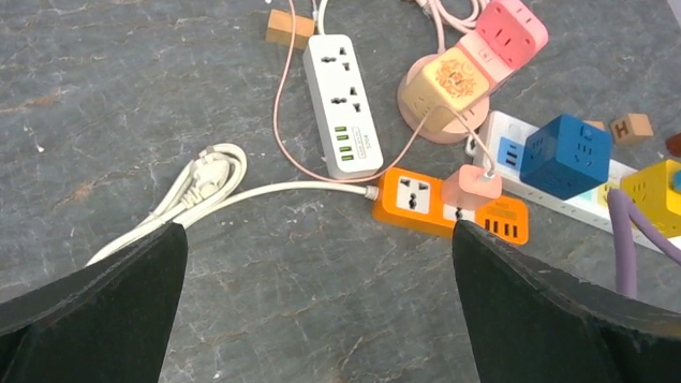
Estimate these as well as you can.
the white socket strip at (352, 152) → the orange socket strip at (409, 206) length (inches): 3.0
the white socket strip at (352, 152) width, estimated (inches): 2.1
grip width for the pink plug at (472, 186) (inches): 2.1
